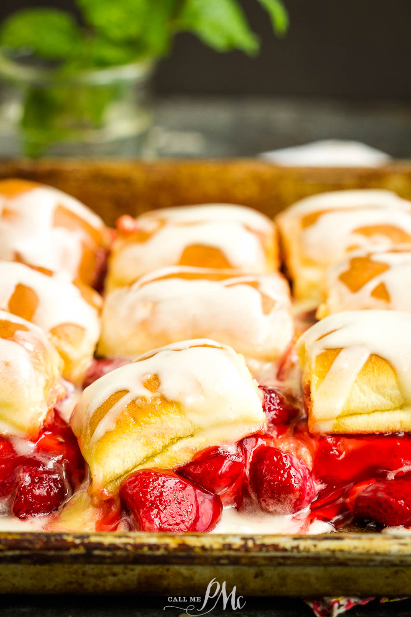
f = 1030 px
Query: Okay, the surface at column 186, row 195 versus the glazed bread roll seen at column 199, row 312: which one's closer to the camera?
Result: Going with the glazed bread roll seen at column 199, row 312.
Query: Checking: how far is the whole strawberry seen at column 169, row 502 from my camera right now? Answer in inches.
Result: It's about 11.4 inches away.
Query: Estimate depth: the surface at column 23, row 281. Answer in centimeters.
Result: 34.4 centimeters, roughly.
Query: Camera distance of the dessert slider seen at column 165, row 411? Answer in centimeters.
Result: Its depth is about 30.3 centimeters.
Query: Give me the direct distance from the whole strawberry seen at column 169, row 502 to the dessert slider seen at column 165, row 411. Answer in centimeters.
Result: That's roughly 2.7 centimeters.
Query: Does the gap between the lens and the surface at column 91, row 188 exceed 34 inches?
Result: No.
